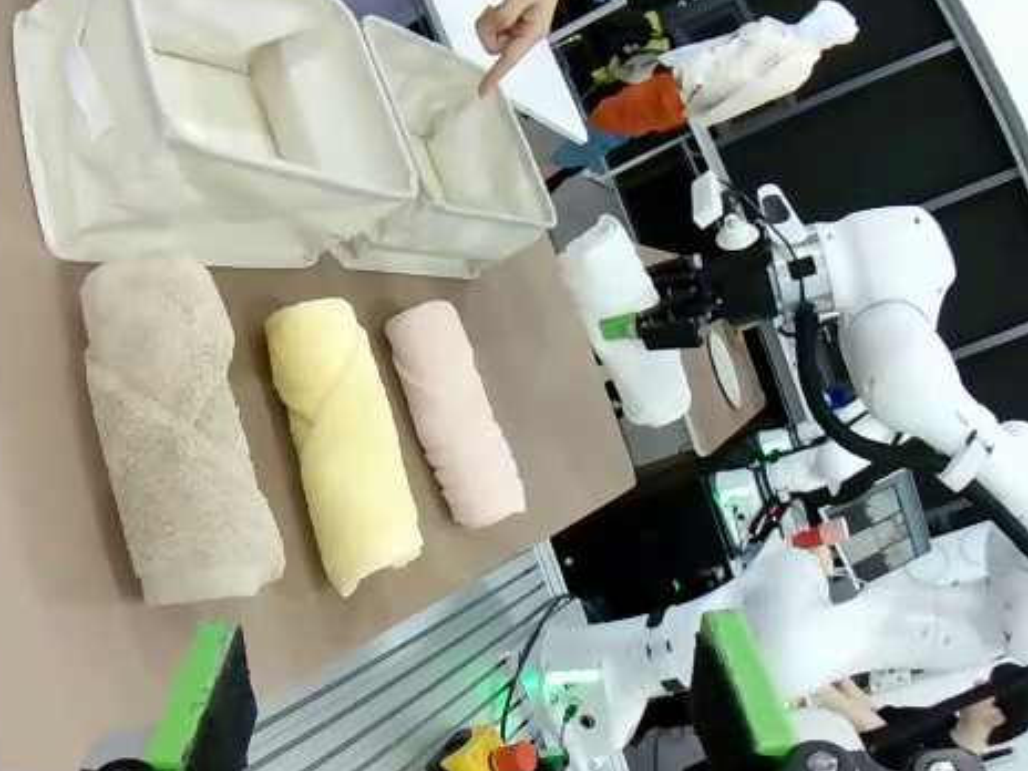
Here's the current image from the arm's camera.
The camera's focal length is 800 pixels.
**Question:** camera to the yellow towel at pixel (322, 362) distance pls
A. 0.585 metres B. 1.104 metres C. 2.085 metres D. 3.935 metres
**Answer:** A

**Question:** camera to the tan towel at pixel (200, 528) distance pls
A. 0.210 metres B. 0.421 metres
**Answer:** B

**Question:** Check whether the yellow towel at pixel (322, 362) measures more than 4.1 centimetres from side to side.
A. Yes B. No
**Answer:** A

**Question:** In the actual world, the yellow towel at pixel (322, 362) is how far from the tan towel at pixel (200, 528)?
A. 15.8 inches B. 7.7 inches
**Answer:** B

